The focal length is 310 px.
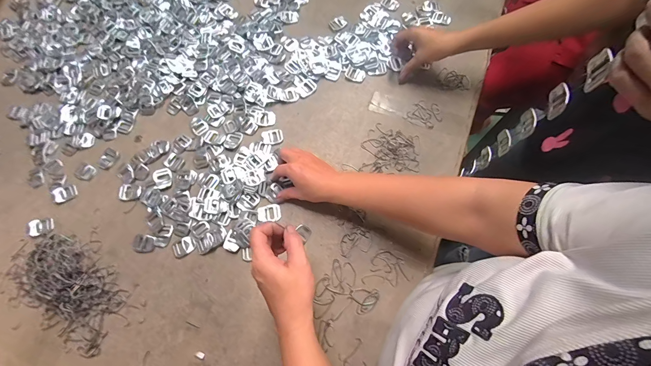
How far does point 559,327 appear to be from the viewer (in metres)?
0.20

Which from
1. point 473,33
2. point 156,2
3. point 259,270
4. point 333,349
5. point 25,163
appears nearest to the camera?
point 259,270

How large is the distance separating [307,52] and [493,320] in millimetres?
563

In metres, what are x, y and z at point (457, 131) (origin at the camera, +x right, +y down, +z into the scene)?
(0.242, -0.095, 0.563)

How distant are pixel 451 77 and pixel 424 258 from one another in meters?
0.35

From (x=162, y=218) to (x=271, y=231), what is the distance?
27.1 cm

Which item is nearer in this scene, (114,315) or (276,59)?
(114,315)

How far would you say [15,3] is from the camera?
706mm

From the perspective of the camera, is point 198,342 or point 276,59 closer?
point 198,342

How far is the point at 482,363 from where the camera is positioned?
0.755 ft

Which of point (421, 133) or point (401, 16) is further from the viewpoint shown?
point (401, 16)

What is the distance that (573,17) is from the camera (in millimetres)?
441

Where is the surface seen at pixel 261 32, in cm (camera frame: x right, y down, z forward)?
(-13.3, -31.0, 63.2)

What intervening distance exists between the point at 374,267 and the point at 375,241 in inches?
1.63

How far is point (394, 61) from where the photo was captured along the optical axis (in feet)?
1.90

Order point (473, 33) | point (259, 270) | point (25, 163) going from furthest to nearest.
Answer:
point (25, 163), point (473, 33), point (259, 270)

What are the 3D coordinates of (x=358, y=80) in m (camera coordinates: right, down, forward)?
(0.066, -0.202, 0.606)

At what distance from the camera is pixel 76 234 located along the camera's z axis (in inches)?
20.76

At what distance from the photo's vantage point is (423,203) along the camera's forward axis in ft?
1.27

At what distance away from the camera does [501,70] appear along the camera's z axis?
0.71m

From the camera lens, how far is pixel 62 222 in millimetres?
537

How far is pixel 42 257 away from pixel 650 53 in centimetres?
77.8

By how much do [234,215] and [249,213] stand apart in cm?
2.7
